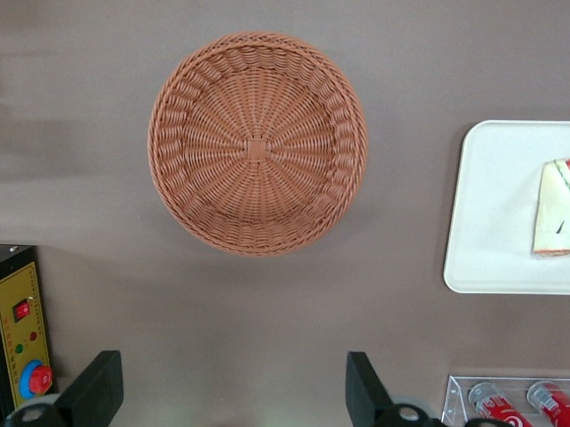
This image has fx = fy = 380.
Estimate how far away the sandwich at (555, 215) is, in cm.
59.0
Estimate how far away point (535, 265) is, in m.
0.603
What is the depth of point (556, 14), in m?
0.507
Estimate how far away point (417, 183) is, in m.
0.573
